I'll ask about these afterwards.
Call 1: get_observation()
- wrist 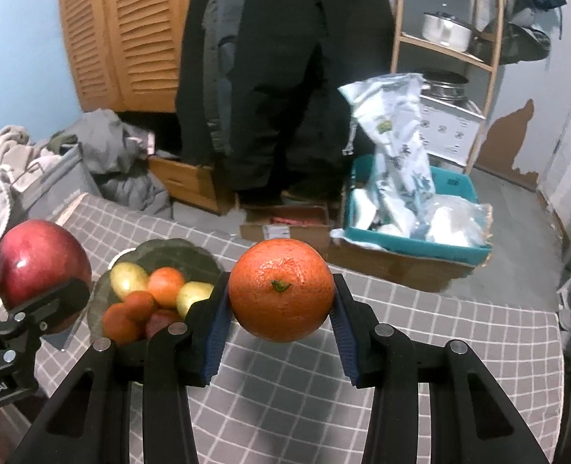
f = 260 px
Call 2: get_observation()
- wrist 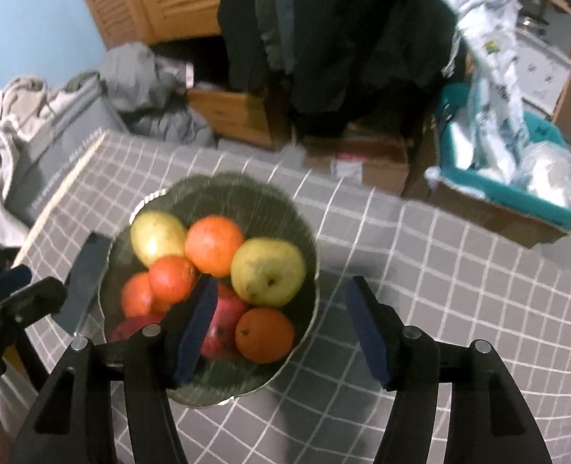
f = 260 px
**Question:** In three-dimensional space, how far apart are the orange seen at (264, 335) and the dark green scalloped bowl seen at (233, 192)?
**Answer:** approx 19.2 centimetres

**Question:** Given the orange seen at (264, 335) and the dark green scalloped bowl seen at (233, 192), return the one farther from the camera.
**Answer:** The dark green scalloped bowl, by depth.

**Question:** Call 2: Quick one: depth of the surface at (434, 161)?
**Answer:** Looks like 40.2 centimetres.

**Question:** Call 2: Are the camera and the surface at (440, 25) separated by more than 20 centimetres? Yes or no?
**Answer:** Yes.

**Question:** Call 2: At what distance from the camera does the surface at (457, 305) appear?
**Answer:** Roughly 22.0 centimetres.

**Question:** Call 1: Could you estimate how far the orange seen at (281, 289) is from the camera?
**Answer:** That's 9.1 centimetres.

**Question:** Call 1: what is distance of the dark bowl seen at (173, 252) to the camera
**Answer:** 43.1 centimetres.

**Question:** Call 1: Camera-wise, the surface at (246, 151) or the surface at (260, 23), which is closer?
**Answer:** The surface at (260, 23), I think.

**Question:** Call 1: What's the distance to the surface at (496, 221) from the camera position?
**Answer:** That's 102.0 centimetres.

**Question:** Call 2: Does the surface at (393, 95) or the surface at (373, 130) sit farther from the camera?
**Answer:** The surface at (373, 130) is the farther one.

